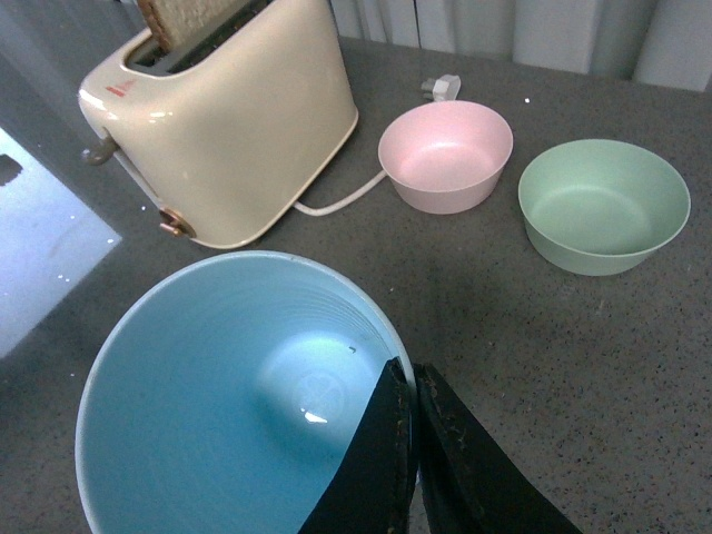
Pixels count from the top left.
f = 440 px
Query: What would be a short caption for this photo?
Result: Robot gripper at a bowl near a toaster
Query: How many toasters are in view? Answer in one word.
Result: One
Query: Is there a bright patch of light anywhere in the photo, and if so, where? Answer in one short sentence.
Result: Yes, there is a bright, bluish-white patch at the left edge.
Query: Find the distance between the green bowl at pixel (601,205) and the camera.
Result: 0.37 m
